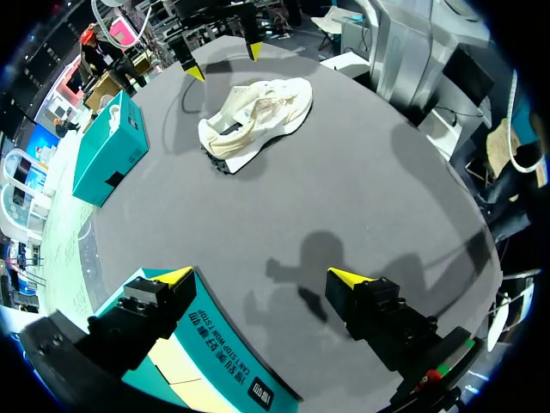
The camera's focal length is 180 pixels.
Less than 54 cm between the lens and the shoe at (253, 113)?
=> Yes
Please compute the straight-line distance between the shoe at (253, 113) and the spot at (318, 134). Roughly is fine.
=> Somewhere around 15 cm.
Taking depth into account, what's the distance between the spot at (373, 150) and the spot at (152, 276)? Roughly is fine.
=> The distance is about 46 cm.
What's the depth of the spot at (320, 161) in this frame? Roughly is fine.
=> Roughly 34 cm.
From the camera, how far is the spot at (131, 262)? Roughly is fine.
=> Close to 36 cm.
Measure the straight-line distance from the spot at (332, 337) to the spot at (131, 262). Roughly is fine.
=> Looks like 49 cm.
